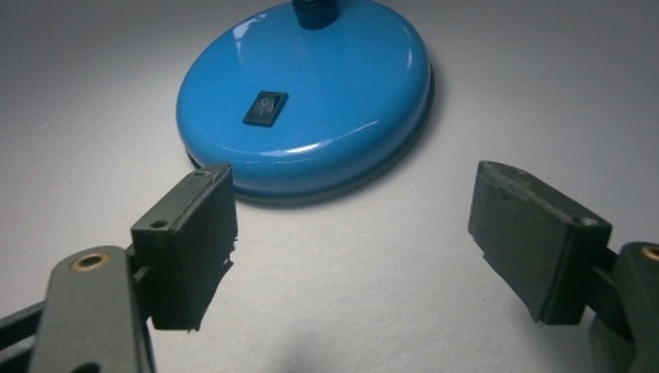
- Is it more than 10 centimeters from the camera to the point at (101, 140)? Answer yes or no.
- Yes
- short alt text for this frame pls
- Open gripper facing a round blue base
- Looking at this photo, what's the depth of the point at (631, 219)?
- The distance between the lens and the point at (631, 219) is 12.7 centimeters.
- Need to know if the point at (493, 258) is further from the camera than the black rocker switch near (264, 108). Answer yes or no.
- No
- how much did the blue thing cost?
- Can't tell from a photo
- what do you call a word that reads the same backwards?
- A palindrome
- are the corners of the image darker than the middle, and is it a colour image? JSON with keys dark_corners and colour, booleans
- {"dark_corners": true, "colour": true}
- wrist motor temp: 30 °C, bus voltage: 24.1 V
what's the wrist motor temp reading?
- 30 °C
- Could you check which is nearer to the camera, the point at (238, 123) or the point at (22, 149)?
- Of the point at (238, 123) and the point at (22, 149), nearest the camera position is the point at (238, 123).
